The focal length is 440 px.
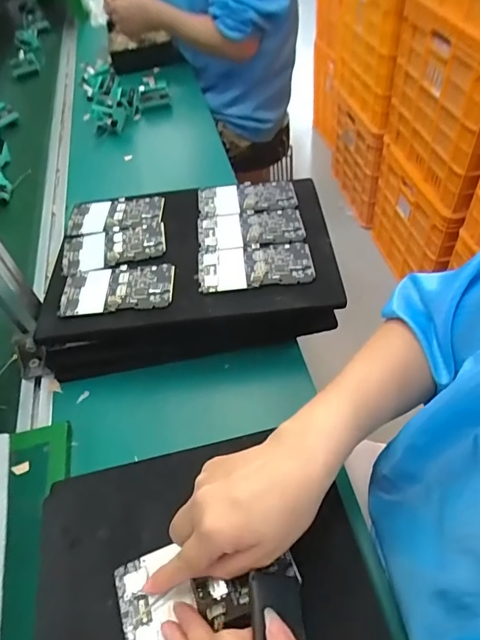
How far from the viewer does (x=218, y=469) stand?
31.6 centimetres

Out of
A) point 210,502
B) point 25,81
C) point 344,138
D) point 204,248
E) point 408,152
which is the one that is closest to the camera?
point 210,502

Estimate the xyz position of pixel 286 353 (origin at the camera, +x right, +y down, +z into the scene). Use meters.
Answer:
(0.055, 0.039, 0.519)

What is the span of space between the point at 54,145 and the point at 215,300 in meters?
0.608

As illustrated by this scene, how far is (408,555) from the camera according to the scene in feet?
1.070

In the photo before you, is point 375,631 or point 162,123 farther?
point 162,123

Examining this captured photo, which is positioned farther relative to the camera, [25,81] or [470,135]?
[25,81]

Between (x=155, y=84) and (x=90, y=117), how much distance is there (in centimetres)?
15.8

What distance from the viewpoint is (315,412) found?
33.8cm

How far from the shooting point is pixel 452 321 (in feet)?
1.128

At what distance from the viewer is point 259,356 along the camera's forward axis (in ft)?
1.707

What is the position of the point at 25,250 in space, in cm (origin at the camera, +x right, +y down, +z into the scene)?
(-37.3, -12.1, 76.4)

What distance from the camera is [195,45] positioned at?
0.927 metres

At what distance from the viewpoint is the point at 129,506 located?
1.196 feet

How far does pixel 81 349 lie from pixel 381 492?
13.87 inches

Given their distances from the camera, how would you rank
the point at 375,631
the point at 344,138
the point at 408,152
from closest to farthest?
the point at 375,631
the point at 408,152
the point at 344,138

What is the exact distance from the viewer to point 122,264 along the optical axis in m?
0.528

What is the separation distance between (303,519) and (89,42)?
47.69 inches

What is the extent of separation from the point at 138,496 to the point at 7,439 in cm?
18.1

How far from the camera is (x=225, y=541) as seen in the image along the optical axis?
0.281 m

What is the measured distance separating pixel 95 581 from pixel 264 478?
0.527 ft

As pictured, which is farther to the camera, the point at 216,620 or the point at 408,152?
the point at 408,152

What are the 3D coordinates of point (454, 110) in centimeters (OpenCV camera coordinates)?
(47.8, -46.6, 98.1)
